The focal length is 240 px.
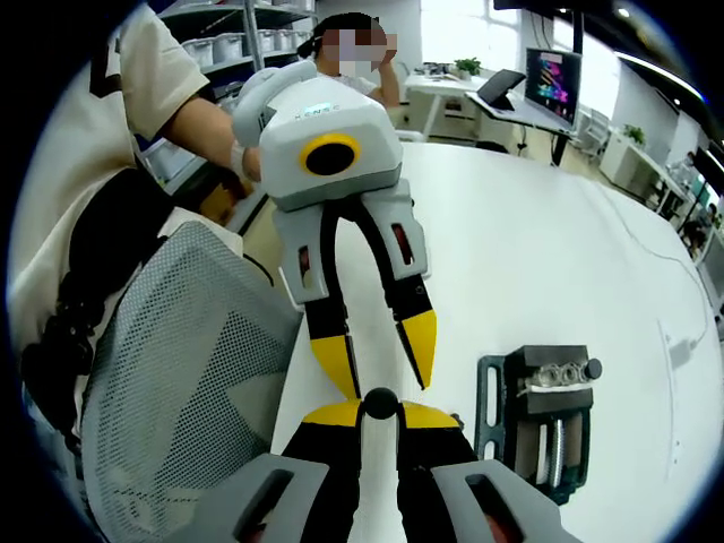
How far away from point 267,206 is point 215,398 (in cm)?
182.5

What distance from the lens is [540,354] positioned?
0.163 m

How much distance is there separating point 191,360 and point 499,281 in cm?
33.6

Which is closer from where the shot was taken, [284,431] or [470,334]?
[284,431]

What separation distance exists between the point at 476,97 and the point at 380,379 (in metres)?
0.835

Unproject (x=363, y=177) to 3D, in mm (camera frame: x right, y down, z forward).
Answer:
(-6, -60, 120)

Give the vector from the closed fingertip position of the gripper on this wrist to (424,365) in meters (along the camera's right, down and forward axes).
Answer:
(0.025, -0.016, 0.008)

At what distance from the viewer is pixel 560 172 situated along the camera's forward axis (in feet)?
1.418

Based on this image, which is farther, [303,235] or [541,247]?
[541,247]

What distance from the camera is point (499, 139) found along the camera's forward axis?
7.063ft

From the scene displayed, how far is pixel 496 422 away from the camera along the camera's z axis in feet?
0.567

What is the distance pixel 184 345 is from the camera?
0.518 ft

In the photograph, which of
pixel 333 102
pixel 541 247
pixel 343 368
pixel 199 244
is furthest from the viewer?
pixel 541 247

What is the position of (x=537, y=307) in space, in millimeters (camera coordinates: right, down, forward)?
(192, 22, 236)

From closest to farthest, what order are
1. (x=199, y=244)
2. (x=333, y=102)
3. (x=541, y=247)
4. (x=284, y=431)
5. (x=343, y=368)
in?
(x=333, y=102), (x=343, y=368), (x=199, y=244), (x=284, y=431), (x=541, y=247)

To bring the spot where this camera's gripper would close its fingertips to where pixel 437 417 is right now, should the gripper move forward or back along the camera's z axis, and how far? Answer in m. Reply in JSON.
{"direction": "back", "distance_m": 0.039}

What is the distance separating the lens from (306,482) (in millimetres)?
44

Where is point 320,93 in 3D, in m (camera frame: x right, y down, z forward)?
(-0.025, -0.090, 0.082)

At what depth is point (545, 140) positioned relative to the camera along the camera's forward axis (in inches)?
87.34

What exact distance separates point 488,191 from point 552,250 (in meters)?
0.157

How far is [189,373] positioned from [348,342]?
0.161 metres

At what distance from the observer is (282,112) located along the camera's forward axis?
0.259 ft

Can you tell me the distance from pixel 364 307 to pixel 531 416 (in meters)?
0.194

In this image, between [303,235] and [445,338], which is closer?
[303,235]

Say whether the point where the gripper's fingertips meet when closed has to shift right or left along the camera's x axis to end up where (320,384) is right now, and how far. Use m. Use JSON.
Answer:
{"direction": "left", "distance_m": 0.055}

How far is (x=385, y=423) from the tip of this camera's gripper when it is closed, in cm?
8.3

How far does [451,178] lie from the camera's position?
395mm
